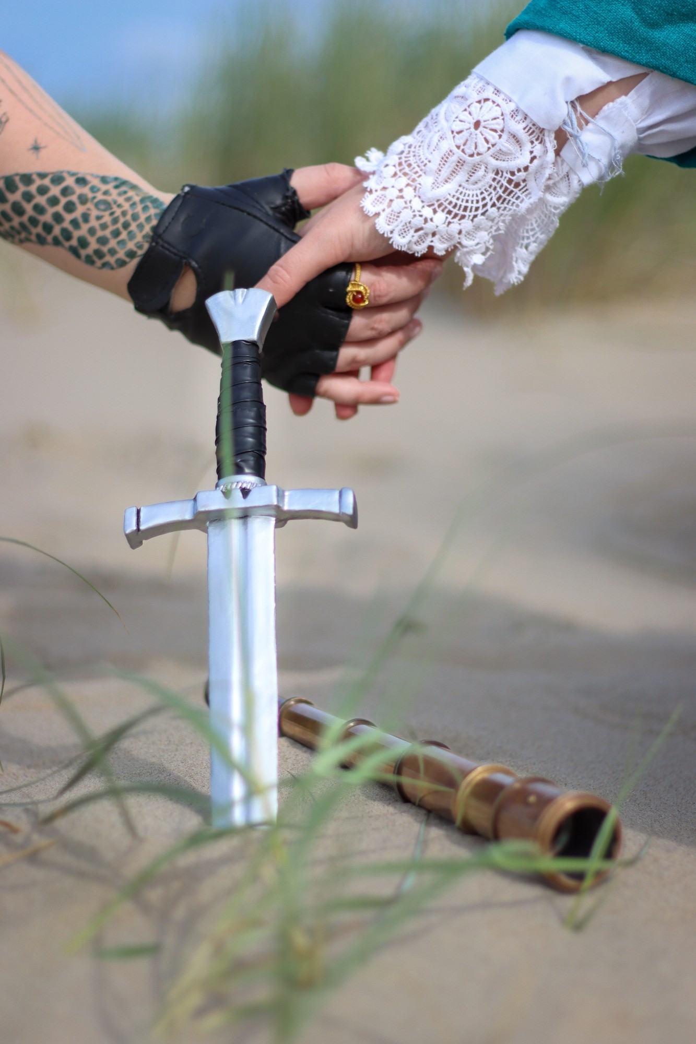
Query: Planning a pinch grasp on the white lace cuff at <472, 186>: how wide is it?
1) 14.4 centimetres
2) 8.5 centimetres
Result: 1)
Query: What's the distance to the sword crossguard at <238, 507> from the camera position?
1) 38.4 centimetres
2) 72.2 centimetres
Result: 2)
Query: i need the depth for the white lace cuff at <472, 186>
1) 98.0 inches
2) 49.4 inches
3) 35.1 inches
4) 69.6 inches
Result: 3)
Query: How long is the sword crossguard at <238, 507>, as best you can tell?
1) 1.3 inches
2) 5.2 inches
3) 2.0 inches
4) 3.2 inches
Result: 2)
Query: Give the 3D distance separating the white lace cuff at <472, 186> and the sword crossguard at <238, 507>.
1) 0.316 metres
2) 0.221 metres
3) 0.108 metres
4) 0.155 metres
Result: 1)
